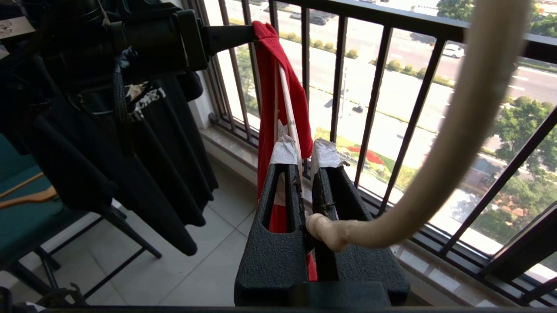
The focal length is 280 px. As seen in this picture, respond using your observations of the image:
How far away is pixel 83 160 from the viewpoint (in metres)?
0.539

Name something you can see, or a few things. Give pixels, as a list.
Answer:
- chair (26, 208)

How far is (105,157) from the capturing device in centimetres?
56.6

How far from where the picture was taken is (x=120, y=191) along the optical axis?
61.1 centimetres

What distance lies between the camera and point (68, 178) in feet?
1.751

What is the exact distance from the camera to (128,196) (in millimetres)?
624

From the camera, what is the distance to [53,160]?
0.508m

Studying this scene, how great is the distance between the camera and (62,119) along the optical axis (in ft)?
1.651
